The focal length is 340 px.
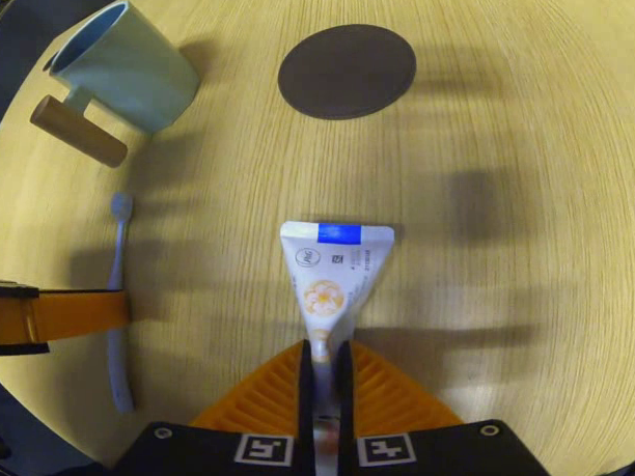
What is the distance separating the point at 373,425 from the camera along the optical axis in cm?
8.7

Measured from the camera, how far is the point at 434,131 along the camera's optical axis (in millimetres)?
157

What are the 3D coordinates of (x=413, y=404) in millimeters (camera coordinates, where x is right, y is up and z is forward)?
(32, -66, 97)

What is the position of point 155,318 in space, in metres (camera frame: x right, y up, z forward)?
(-0.099, -0.059, 0.182)

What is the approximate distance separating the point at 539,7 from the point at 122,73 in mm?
303

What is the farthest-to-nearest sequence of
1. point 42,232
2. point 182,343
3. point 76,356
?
1. point 42,232
2. point 76,356
3. point 182,343

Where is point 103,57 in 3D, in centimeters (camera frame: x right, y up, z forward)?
(-12.3, 11.1, 13.2)

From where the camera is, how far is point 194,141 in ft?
0.656

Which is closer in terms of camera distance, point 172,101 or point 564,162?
point 564,162

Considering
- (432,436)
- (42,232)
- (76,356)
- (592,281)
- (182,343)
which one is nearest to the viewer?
(432,436)

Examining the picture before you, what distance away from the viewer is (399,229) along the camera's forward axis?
0.502ft

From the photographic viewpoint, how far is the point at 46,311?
0.117 metres

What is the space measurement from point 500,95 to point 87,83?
24.3cm

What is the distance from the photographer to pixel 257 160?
0.598ft

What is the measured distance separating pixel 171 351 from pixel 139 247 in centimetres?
7.8

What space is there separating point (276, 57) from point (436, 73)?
11.0cm

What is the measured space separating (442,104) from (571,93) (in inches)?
3.46

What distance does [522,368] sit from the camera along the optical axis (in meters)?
0.123

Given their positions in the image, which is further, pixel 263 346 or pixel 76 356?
pixel 76 356

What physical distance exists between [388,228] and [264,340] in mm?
88

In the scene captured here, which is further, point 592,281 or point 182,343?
point 182,343

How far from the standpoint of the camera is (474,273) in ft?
0.458

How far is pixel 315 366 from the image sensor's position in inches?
5.18
